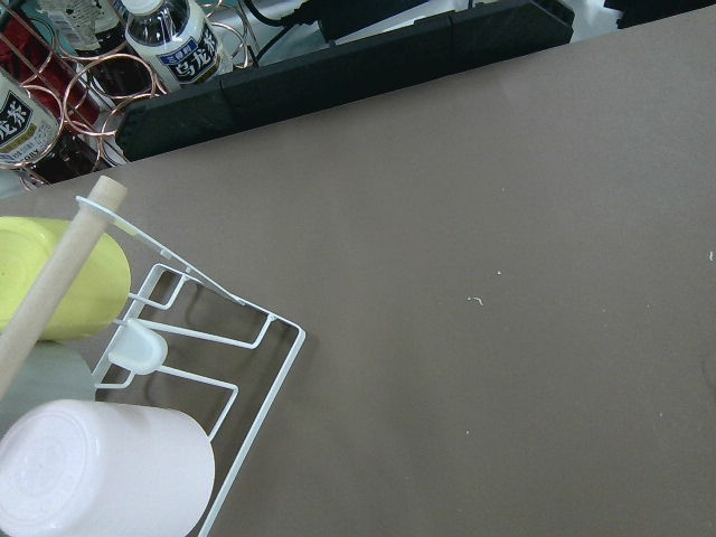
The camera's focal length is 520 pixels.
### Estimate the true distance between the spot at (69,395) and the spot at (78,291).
Roughly 0.059 m.

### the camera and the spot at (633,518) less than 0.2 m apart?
No.

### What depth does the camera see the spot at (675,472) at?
Roughly 0.325 m.

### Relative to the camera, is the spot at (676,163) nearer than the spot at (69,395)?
No.

